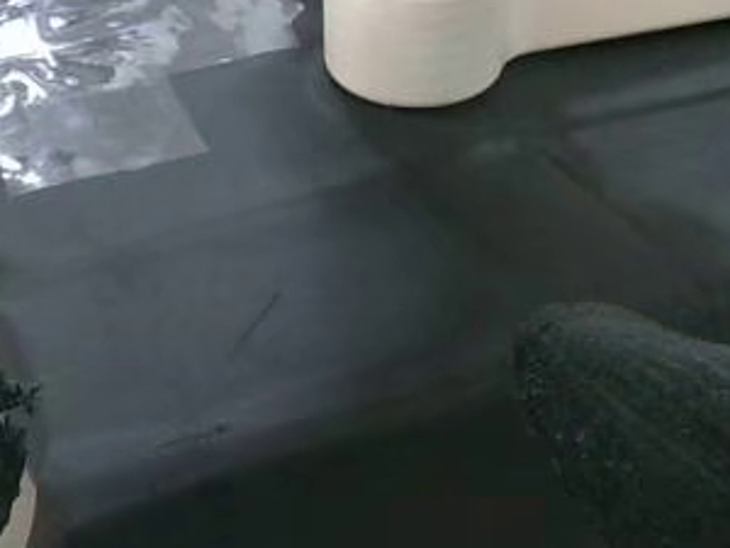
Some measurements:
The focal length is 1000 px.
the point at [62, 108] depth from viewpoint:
27.2 cm.
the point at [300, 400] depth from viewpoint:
19.2 cm.
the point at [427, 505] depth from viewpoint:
20.4 cm.
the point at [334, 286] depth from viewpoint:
21.8 cm.
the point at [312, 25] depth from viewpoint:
30.6 cm.
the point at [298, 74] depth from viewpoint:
28.5 cm.
